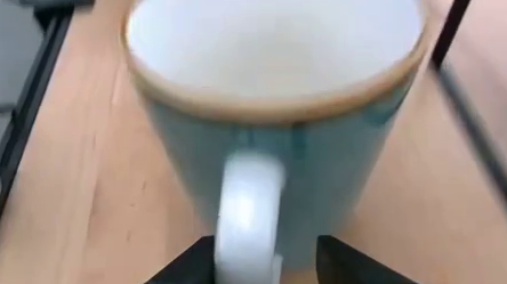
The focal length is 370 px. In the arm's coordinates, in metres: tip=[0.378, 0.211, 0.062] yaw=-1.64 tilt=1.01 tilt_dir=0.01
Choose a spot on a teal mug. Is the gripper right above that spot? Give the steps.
Teal mug: at (272, 127)
Spot straight below the gripper: (271, 248)
Error right in the image ~ 0.003 m
Error up in the image ~ 0.018 m
Image right, in the arm's axes = (cos(yaw), sin(yaw)) = (cos(-1.64), sin(-1.64)) = (-0.069, -0.998)
Image up, in the arm's axes = (-sin(yaw), cos(yaw)) = (0.998, -0.069)
Move = error right * image right + error up * image up = 0.003 * (-0.069, -0.998) + 0.018 * (0.998, -0.069) = (0.018, -0.004) m
Goal = tip + move = (0.378, 0.211) + (0.018, -0.004) = (0.396, 0.207) m
Distance to move = sqrt(0.018**2 + (-0.004)**2) = 0.018 m
Lined up (within 0.02 m)? 0.018 < 0.02, so yes
